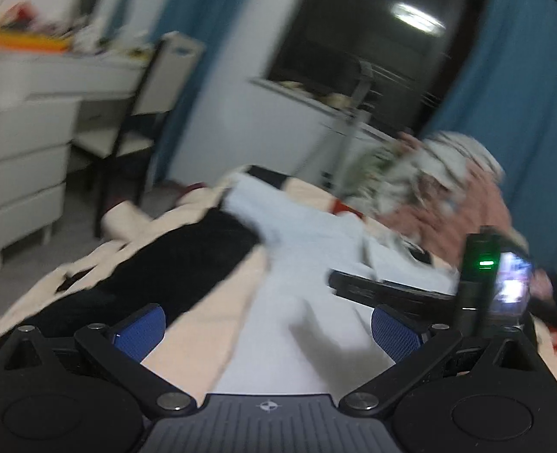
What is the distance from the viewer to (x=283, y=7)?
5.172 ft

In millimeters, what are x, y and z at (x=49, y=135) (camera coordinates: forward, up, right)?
(836, 307, -763)

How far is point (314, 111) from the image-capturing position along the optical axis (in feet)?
5.70

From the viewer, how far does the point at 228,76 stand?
176.6 centimetres

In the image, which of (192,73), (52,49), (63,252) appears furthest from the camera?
(192,73)

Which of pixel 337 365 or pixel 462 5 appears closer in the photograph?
pixel 337 365

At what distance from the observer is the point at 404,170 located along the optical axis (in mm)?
1331

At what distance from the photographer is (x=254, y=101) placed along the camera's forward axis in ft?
5.88

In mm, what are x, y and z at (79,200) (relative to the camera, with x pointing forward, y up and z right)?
(1436, 139, -1035)

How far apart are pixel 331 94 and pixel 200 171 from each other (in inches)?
37.19

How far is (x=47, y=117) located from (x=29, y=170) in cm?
18.8

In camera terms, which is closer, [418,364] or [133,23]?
[418,364]

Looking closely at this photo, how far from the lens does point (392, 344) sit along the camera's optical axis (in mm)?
115

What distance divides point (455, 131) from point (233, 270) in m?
1.67

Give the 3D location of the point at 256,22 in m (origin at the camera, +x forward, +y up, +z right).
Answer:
(1.629, 1.217, -0.123)

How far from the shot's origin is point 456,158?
4.158 ft

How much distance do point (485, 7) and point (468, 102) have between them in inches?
30.14

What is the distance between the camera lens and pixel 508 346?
0.245ft

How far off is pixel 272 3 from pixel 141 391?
2.04m

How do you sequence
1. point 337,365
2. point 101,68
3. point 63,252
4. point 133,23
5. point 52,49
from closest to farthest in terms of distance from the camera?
point 337,365 < point 52,49 < point 101,68 < point 63,252 < point 133,23

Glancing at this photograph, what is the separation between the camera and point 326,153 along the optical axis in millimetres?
1617

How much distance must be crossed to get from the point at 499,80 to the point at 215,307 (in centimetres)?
193.3

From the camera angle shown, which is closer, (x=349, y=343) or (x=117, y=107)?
(x=349, y=343)
